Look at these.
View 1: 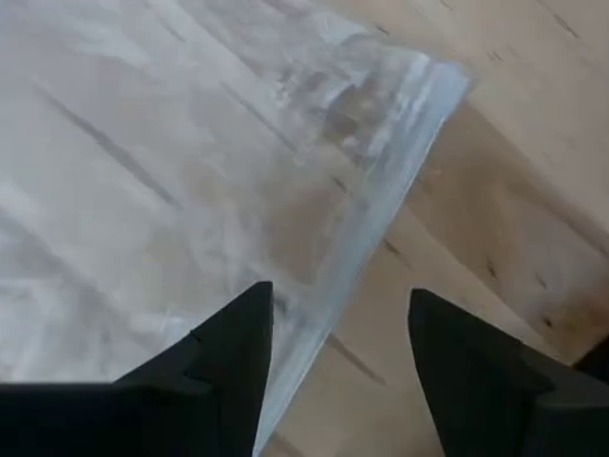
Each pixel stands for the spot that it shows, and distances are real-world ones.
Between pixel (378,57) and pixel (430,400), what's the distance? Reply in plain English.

Roughly 0.095 m in a straight line.

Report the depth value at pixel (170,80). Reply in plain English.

It's about 0.127 m away.

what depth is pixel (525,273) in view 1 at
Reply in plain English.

Roughly 0.133 m from the viewpoint.

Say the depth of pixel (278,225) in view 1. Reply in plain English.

Looks like 0.134 m.

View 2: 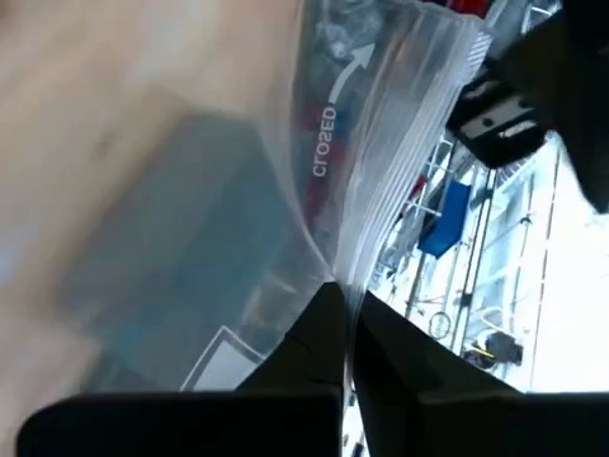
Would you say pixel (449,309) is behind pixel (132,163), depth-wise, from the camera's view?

yes

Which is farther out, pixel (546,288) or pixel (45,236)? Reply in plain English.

I think pixel (546,288).

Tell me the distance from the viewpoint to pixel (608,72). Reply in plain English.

Its depth is about 0.154 m.

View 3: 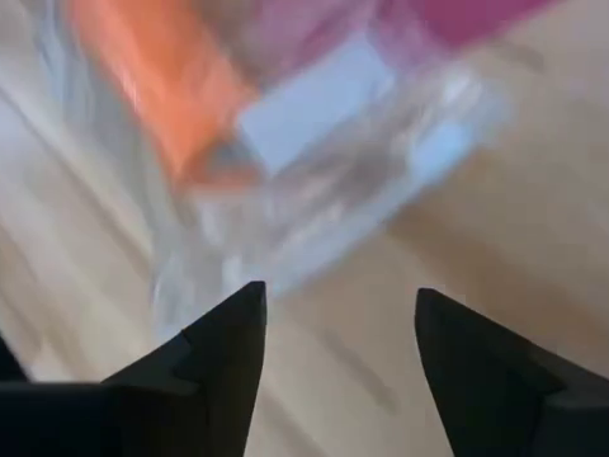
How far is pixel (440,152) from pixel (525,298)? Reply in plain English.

~0.055 m

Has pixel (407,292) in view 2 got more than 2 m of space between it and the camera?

yes

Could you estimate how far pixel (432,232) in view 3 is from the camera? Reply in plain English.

0.142 m.

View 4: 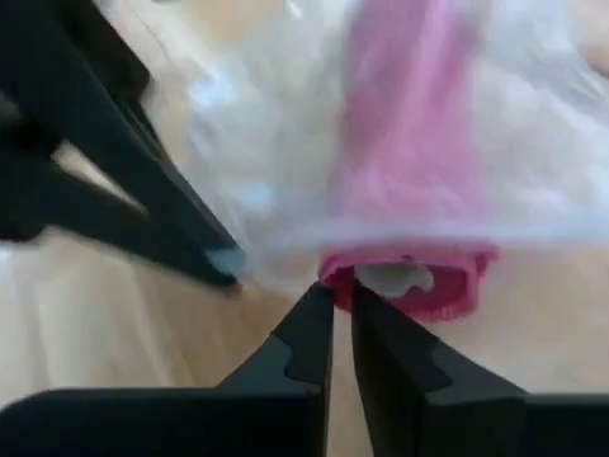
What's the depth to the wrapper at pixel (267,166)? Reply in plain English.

Estimated at 0.179 m.

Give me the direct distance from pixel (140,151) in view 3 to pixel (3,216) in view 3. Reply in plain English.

0.133 m

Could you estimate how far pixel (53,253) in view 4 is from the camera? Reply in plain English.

Maybe 0.203 m.

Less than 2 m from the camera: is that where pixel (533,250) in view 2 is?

no

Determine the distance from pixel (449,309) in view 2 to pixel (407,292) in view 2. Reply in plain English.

It comes to 0.419 m.

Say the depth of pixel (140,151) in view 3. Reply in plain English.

About 0.201 m from the camera.

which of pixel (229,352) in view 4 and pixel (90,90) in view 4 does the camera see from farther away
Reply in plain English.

My answer is pixel (229,352) in view 4.

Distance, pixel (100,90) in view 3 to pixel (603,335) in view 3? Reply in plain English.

Around 0.235 m.

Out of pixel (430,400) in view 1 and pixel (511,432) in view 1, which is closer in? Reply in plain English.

Pixel (511,432) in view 1 is nearer.

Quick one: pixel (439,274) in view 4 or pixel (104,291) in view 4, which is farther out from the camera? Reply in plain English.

Pixel (104,291) in view 4, I'd say.

